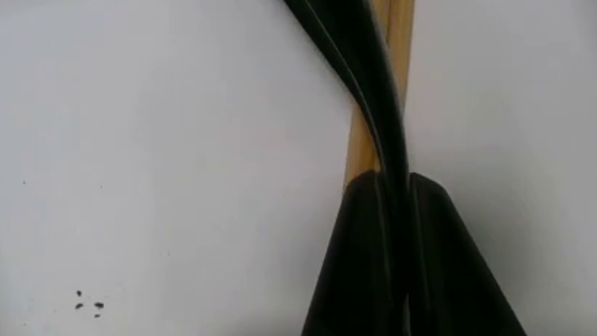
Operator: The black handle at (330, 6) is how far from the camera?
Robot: 4.8 inches.
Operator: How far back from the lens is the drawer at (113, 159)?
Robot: 5.6 inches.
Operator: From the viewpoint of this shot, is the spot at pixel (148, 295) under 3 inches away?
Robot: No.
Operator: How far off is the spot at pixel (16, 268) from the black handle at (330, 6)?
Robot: 4.4 inches.
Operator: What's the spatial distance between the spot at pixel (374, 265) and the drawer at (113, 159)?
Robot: 3.4 inches.
